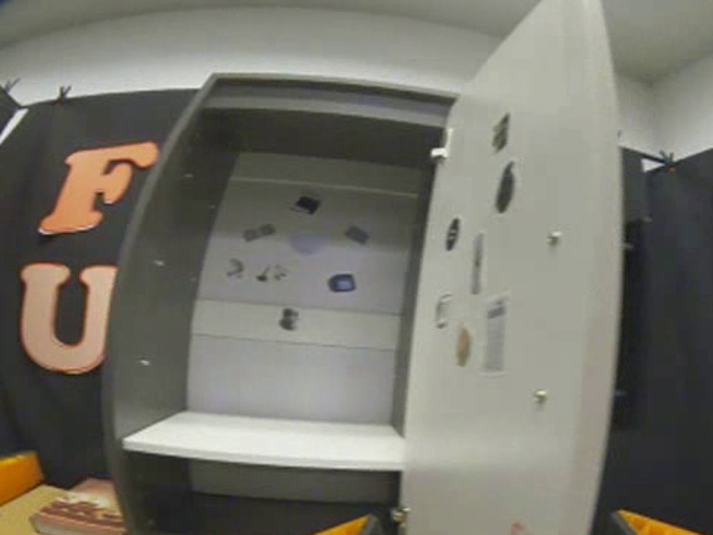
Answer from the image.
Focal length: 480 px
### Say the depth of point column 454, row 98.
About 0.669 meters

### Estimate how far from the lens point column 343, row 324 is.
About 0.828 meters

### Need to know if point column 397, row 357 is further from the camera than point column 414, row 382. Return a boolean.
True

### What's the distance to point column 177, row 207 from the camera position?
About 0.643 meters

### Need depth of point column 196, row 338 from the camera.
About 0.799 meters

### Where along the depth axis is point column 212, row 509, counting from the camera?
About 0.705 meters

### How long would a straight line from point column 196, row 338 to point column 177, row 207 be?
About 0.282 meters

